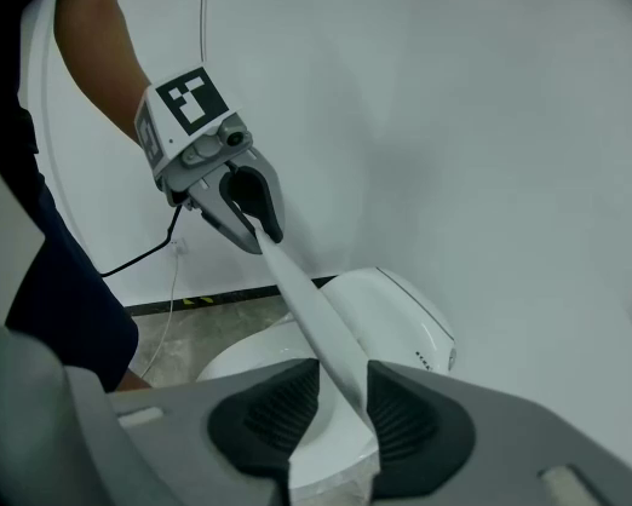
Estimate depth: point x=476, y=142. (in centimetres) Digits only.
38
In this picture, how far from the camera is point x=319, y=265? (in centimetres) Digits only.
114
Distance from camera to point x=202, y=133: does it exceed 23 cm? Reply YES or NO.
NO
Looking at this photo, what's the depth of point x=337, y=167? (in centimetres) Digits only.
81
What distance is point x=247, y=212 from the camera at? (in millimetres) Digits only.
236
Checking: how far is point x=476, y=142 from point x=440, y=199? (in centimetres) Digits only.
22
